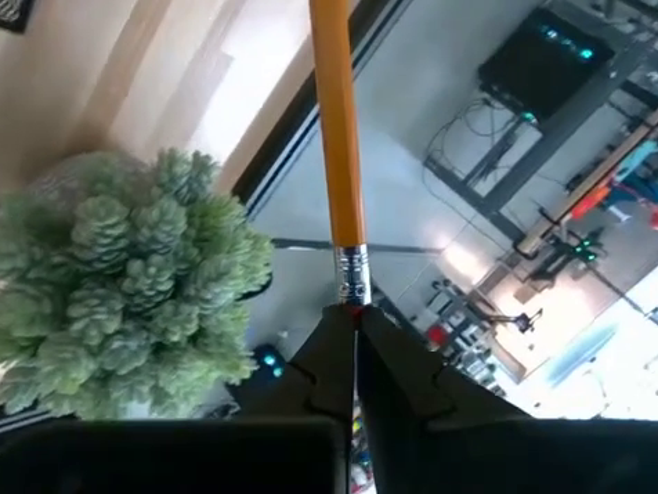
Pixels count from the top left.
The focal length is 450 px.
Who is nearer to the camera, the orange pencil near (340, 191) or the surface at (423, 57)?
orange pencil near (340, 191)
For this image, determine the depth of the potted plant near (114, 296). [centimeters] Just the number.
19
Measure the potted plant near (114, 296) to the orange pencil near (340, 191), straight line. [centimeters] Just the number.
14
